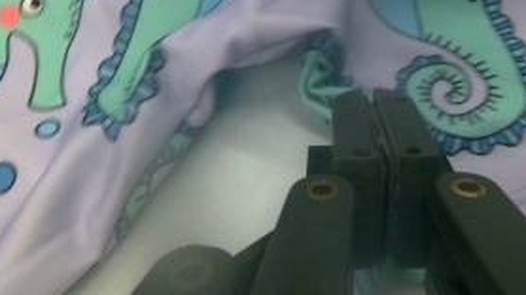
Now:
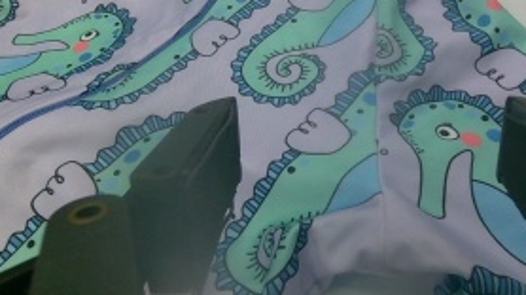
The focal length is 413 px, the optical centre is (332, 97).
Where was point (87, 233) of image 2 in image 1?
on the gripper
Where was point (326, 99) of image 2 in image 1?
out of view
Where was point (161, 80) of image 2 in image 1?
out of view
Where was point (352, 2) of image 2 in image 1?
out of view
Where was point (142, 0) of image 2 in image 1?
out of view
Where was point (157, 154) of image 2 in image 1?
on the gripper
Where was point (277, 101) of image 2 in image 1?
out of view
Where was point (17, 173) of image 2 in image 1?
out of view
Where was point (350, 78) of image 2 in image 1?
out of view
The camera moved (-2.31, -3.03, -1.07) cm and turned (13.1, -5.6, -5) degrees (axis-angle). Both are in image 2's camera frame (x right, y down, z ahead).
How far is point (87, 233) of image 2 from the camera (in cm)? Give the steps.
In image 1: it moves with the camera, so can't triangulate
Estimated depth ~ 6.0 cm
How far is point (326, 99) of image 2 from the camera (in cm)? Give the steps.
In image 1: out of view, so can't triangulate
Estimated depth ~ 17.2 cm
